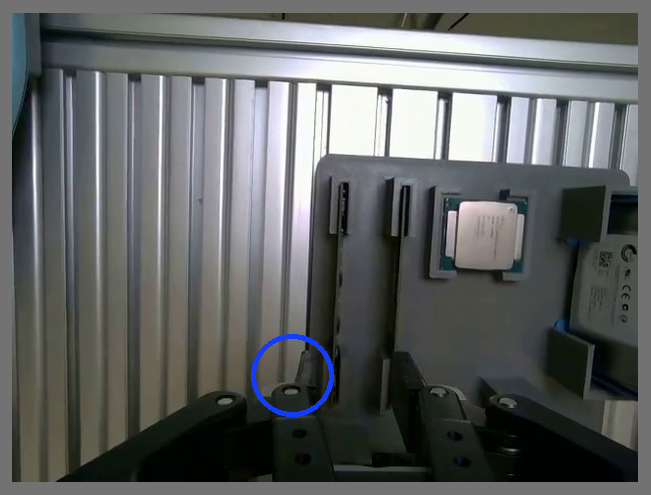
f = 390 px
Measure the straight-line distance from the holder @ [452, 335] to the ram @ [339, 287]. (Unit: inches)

3.3in

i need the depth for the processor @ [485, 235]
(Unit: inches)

9.4in

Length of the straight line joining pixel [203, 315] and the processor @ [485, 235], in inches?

7.5in

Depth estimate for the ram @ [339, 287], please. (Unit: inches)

9.7in

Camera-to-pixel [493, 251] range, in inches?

9.4in

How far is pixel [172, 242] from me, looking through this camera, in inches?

10.0in

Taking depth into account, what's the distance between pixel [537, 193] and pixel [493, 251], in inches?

2.1in

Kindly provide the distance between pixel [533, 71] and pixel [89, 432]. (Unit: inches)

15.3in

